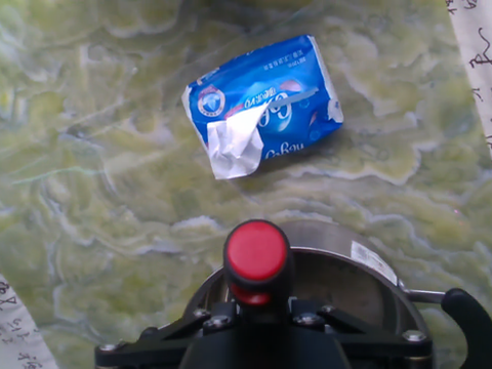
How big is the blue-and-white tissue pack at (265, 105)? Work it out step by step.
True span ~ 14.2 cm
Opposite edges: (198, 135), (328, 77)
Span in the image = sqrt((328 - 198)**2 + (135 - 77)**2) = 142 px
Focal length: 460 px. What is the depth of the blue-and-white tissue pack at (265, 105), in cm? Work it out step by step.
Distance = focal length * true span / span in the image = 460 * 14.2 / 142 = 46.0 cm
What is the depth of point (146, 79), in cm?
50.9
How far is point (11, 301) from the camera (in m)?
0.612
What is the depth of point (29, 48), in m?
0.520
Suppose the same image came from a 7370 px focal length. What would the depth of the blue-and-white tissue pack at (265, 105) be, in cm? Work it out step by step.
Distance = focal length * true span / span in the image = 7370 * 14.2 / 142 = 737.0 cm
